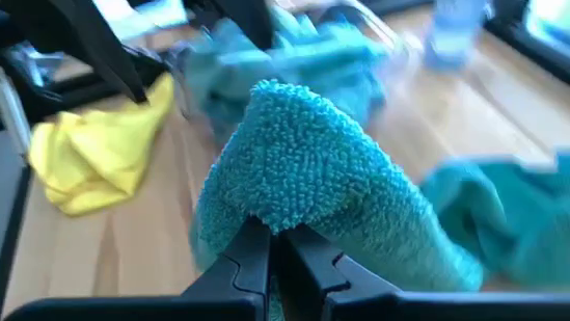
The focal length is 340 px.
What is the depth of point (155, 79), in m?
0.577
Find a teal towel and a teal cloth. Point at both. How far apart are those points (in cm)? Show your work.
Teal towel: at (324, 57), depth ~ 34.4 cm
Teal cloth: at (499, 201), depth ~ 29.0 cm
Gap in the image plane ~ 20.0 cm
Depth gap = 34.4 - 29.0 = 5.4 cm
Straight-line distance = sqrt(gap in the image plane**2 + depth gap**2) = sqrt(20.0**2 + 5.4**2) = 20.7 cm
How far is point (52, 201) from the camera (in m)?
0.443
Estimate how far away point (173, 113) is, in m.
0.530
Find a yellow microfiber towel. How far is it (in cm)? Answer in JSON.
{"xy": [88, 156], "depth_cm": 45.2}
